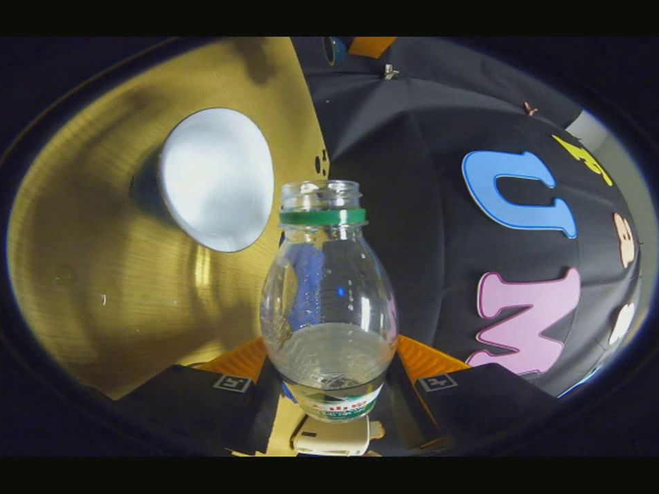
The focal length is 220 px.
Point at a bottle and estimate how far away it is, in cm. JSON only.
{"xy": [329, 320], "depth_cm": 8.2}
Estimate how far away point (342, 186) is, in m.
0.08
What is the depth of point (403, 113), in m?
0.50
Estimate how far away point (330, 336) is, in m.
0.08
